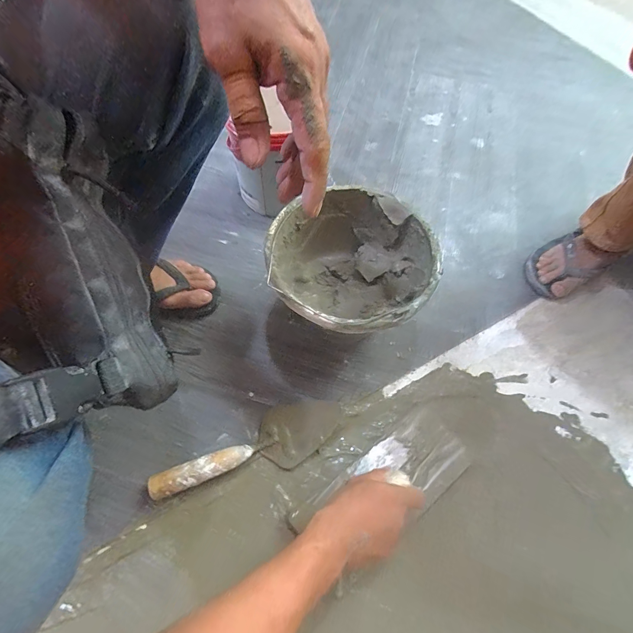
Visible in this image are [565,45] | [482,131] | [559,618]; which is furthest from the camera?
[565,45]

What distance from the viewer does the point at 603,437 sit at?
549 mm

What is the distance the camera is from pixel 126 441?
19.53 inches

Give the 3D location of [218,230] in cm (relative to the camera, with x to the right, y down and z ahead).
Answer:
(-20.9, -18.2, 70.3)

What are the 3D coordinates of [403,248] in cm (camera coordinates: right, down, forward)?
(14.2, -11.2, 54.1)

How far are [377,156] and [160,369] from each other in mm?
788

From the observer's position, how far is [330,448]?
0.509 m

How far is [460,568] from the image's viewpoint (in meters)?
0.451

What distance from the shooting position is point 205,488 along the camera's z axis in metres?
0.479

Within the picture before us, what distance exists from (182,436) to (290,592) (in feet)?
0.965

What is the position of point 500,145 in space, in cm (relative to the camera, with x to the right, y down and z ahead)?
(48.2, -44.8, 86.7)

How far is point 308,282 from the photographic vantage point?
1.840ft

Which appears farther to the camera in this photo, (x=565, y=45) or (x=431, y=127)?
(x=565, y=45)

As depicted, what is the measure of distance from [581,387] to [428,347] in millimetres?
276

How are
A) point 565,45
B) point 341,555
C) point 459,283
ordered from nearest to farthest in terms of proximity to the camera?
point 341,555
point 459,283
point 565,45

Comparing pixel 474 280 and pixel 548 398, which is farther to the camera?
pixel 474 280

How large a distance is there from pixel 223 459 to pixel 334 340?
0.263 m

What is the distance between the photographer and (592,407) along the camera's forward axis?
56.8 centimetres

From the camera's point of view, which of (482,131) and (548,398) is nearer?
(548,398)

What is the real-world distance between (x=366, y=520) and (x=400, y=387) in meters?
0.253

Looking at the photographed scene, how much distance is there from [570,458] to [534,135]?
799 mm

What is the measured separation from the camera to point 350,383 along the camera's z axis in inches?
22.05

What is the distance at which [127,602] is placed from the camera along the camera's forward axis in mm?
415
